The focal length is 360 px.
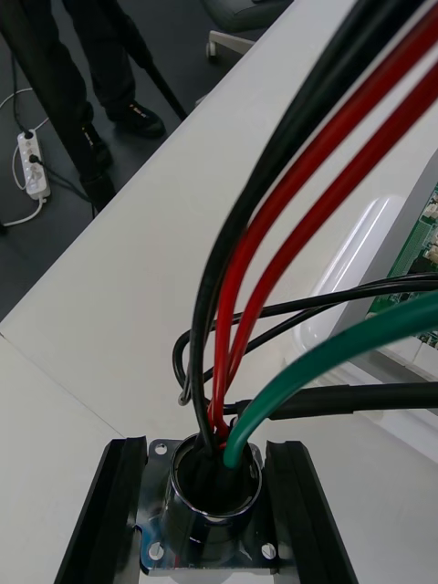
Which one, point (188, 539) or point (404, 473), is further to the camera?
point (404, 473)

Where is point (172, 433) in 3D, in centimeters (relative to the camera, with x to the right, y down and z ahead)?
(-3.8, 12.6, 31.4)

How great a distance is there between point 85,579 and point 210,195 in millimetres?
382

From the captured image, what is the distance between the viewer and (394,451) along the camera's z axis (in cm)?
29.4

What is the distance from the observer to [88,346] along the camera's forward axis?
351mm

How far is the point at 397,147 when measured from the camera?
421mm

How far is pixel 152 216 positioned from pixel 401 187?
28.2 cm

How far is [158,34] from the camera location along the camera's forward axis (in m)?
1.515

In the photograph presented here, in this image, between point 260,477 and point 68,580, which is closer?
point 68,580

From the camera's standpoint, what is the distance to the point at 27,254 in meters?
1.191

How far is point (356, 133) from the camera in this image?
0.416m

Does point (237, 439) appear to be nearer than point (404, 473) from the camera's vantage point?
Yes

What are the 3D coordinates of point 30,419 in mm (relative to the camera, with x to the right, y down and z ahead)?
(-171, 119, 328)

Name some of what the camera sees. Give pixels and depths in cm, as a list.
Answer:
- round metal socket (211, 497): 8.3 cm

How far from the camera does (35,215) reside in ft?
4.083

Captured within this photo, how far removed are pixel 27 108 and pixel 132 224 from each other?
4.661 feet

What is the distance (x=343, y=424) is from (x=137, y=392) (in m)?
0.185

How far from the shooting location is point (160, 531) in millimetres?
84
